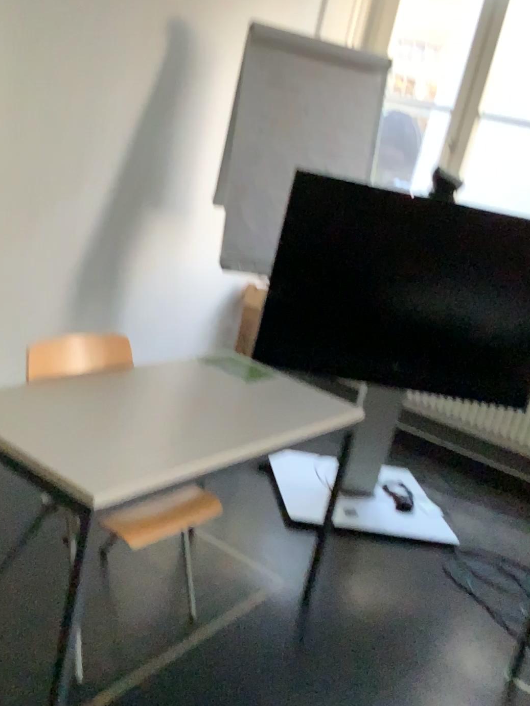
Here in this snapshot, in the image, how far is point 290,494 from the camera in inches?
138

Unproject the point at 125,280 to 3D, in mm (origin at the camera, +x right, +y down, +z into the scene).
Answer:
(-659, -345, 3815)

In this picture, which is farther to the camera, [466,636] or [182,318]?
[182,318]

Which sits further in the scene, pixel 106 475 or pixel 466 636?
pixel 466 636

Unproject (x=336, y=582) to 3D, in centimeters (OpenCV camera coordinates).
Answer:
(26, 84, 299)

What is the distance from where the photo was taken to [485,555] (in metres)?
3.45

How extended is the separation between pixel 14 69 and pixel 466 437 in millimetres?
2958

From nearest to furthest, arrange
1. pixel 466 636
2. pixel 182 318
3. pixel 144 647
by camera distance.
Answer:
pixel 144 647 < pixel 466 636 < pixel 182 318

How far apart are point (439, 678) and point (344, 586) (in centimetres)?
51

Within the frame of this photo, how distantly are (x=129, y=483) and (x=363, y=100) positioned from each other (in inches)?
102

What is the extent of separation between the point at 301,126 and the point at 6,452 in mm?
2404

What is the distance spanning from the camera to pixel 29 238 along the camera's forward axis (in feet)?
10.6

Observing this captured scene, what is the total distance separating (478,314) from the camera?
11.7 ft

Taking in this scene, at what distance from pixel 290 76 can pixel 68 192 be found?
1.15 metres

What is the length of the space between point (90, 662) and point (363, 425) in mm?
1843

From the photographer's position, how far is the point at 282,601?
2.76 meters

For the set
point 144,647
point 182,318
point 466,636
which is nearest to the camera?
point 144,647

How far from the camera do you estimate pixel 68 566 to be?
2080 mm

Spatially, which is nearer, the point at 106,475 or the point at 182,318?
the point at 106,475

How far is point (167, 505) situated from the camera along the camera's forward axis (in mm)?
2490

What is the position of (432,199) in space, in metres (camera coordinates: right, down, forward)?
(0.71, -0.65, 3.47)

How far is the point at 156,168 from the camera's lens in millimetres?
3741

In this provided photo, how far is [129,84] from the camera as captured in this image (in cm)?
340
